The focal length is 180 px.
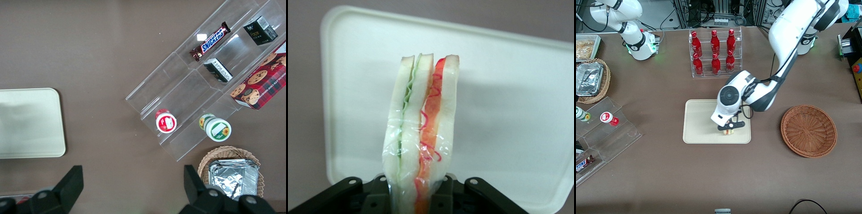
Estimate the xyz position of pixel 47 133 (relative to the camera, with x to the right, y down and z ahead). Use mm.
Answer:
(-356, 103, 646)

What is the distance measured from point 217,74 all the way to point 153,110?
0.234 metres

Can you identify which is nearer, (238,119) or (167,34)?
(167,34)

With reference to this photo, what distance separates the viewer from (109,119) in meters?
0.633

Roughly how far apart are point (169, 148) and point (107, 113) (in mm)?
255

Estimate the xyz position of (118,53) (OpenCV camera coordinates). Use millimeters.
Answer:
(-90, -174, 590)

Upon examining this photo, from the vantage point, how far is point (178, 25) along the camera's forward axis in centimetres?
57.1

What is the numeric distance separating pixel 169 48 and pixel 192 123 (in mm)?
260

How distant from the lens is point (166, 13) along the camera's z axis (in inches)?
22.26

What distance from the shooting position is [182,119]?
0.614m

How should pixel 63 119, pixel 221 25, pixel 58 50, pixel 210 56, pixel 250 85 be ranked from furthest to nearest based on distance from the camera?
pixel 63 119 > pixel 58 50 > pixel 210 56 > pixel 221 25 > pixel 250 85

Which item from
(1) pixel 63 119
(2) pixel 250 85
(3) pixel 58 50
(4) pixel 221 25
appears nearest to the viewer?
(2) pixel 250 85

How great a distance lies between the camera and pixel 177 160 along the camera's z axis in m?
0.604

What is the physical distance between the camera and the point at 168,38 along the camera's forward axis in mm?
579

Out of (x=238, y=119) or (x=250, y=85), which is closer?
(x=250, y=85)

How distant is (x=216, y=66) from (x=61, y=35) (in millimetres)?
492

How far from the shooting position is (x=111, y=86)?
2.006 ft

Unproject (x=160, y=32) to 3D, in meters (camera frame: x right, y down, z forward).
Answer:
(0.048, -0.237, 0.576)

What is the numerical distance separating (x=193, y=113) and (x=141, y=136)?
0.655ft

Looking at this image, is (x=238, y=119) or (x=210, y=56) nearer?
(x=210, y=56)

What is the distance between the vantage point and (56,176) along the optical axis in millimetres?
687

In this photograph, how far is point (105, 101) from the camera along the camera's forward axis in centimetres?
62.2

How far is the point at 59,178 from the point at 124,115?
0.363 meters
